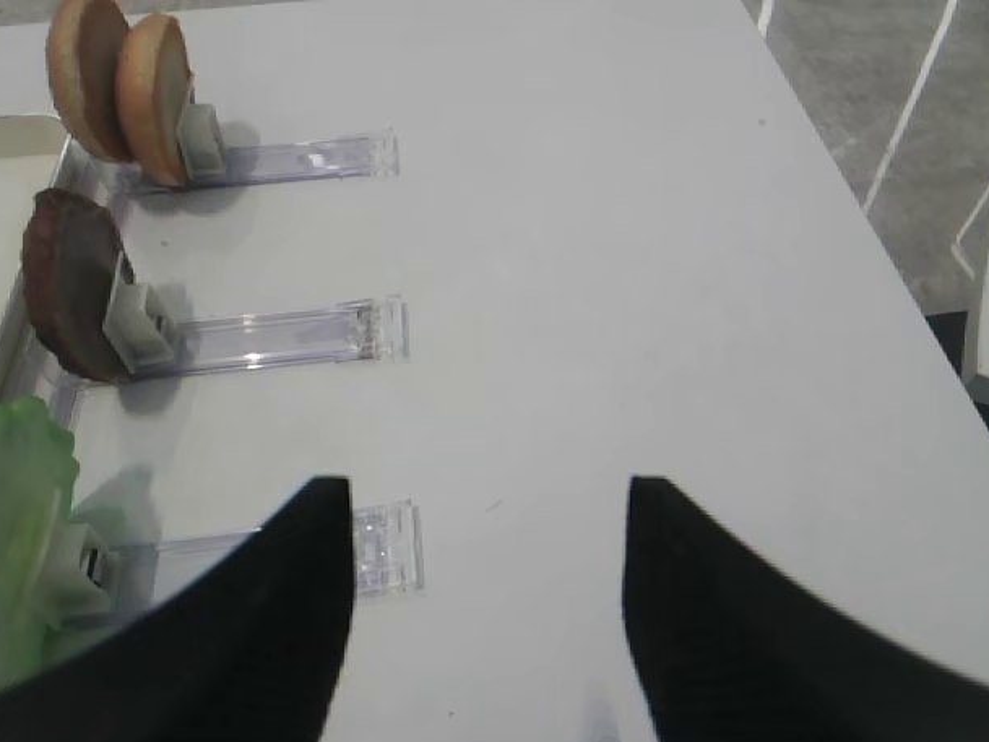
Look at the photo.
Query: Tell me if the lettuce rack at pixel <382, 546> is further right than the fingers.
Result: No.
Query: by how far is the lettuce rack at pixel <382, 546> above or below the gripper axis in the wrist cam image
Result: 0.133 meters down.
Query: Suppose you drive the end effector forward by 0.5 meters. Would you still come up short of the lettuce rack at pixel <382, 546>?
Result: No.
